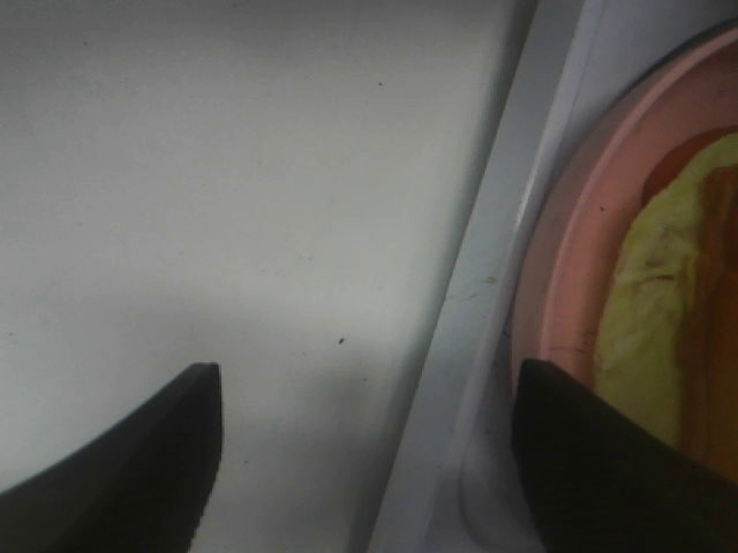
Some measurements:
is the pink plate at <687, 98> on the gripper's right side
yes
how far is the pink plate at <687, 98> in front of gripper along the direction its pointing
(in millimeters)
108
